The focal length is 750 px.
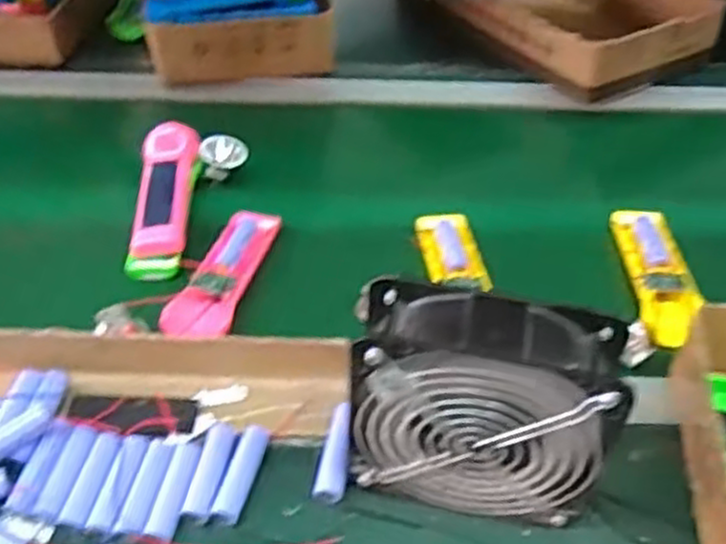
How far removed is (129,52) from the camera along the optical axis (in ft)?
3.307

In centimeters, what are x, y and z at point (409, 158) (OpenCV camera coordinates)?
(6.7, -16.3, 107.9)

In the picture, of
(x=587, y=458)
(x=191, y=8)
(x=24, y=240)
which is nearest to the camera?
(x=587, y=458)

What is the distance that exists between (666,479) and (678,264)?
203mm

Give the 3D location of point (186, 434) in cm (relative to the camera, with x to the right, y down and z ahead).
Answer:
(-12.1, 11.2, 51.5)

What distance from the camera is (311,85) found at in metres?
0.908

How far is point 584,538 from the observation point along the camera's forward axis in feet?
1.539

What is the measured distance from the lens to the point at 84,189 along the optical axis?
1.311m

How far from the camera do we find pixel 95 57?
3.147ft

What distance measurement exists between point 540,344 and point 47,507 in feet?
1.048

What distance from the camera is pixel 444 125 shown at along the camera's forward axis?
1.044 m

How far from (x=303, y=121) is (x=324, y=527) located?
685 mm

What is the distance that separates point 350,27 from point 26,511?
2.900ft

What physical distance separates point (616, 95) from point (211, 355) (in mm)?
582

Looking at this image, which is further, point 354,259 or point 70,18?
point 354,259

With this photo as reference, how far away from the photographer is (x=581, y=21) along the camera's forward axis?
1051mm

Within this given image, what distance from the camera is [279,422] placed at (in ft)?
1.720

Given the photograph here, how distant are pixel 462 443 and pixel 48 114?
1.032 metres

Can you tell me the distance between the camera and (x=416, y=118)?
104.5cm

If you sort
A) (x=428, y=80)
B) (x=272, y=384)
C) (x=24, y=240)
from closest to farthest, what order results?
(x=272, y=384) → (x=428, y=80) → (x=24, y=240)

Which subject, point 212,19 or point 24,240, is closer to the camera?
point 212,19

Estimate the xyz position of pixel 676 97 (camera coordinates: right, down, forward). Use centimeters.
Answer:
(38.0, -21.1, 90.6)

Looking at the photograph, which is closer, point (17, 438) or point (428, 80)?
point (17, 438)
